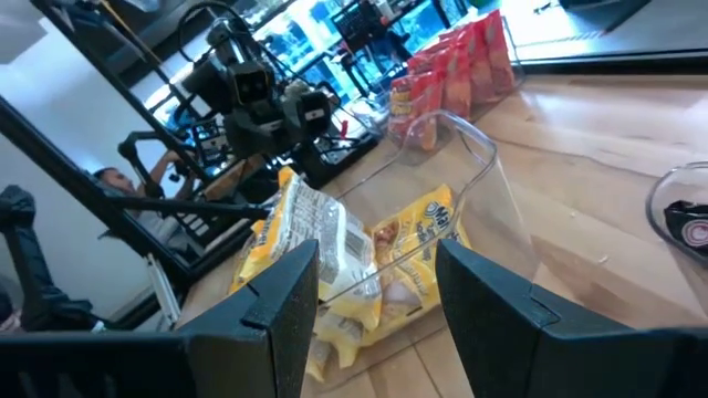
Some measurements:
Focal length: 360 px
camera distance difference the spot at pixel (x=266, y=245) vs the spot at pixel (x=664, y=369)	8.9 in
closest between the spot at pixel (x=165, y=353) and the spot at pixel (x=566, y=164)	The spot at pixel (x=165, y=353)
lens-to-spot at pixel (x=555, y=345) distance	2.1 in
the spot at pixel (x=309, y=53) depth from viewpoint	121.3 in
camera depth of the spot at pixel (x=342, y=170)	29.1 in
